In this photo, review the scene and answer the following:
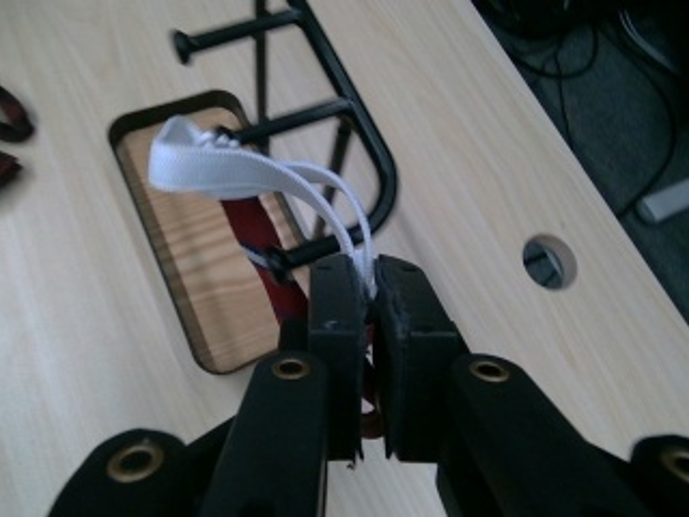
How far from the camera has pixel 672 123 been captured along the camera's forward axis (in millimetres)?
1486

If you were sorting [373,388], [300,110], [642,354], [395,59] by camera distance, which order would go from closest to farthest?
[373,388], [300,110], [642,354], [395,59]

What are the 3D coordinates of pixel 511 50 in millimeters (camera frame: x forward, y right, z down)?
(1455, 507, -635)

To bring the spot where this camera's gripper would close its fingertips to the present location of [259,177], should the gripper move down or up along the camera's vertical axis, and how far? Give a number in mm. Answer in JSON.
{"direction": "up", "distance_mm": 27}

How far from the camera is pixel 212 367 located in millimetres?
307

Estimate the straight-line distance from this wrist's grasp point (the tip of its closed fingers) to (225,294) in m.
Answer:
0.22

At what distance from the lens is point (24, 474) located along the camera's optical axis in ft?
0.88

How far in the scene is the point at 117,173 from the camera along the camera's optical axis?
340mm

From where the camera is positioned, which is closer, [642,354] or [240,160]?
[240,160]

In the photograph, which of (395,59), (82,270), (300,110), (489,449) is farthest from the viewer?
(395,59)

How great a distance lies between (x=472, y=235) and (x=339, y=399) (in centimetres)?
33.0

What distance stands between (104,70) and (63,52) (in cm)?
3.6

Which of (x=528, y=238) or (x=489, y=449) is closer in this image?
(x=489, y=449)

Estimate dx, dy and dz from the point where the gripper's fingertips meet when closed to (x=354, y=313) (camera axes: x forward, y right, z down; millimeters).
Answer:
(-30, 0, 3)

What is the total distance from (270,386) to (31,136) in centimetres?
36.7

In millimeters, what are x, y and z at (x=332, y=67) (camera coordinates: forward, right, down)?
(175, -5, -71)

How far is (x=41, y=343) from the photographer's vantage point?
0.958 ft

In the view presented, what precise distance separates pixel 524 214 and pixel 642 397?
0.17m

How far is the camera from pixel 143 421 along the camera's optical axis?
0.29 metres

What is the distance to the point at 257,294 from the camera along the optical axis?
323 mm

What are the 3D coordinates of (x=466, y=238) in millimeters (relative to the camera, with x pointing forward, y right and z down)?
(386, 98, -16)

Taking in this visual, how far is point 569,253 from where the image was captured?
1.331 ft

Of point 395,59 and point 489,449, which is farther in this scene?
point 395,59

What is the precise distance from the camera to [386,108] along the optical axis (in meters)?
0.41

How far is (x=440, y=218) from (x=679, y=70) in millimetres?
1538

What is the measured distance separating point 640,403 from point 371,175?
27.3 cm

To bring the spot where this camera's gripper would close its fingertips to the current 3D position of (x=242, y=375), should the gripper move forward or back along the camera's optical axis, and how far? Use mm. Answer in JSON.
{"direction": "forward", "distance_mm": 201}
